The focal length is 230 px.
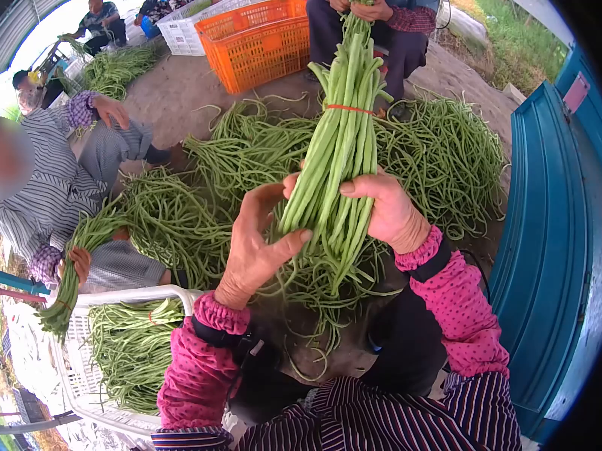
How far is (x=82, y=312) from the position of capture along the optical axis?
0.481 meters

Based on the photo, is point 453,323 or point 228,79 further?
point 228,79

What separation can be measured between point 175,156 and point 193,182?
6.59 inches

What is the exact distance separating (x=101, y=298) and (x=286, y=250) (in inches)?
23.49

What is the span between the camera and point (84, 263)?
33.2 cm

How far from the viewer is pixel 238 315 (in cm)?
25.3

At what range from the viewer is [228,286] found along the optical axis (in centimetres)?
24.6

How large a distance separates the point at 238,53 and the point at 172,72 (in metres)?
0.705

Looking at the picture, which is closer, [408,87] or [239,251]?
[239,251]

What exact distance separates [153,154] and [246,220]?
830 millimetres

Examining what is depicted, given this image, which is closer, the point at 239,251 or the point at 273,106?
the point at 239,251

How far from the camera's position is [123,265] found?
47.9 cm

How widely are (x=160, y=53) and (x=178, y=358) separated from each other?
2081 millimetres

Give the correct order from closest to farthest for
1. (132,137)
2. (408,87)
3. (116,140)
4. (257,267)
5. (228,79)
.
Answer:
(257,267) → (116,140) → (132,137) → (228,79) → (408,87)

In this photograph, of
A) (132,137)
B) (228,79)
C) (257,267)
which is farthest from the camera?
(228,79)

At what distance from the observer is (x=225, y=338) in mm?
248

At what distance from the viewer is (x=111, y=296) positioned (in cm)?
43.0

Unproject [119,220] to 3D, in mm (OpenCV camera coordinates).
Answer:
(-514, -13, 510)

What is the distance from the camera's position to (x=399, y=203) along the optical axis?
0.228 metres

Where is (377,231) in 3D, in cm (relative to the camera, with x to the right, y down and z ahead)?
(9.3, 0.8, 26.9)

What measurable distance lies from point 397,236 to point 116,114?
73.9 cm

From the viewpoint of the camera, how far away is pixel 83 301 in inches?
18.16

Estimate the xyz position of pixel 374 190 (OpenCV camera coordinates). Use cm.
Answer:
(7.3, -3.4, 22.0)
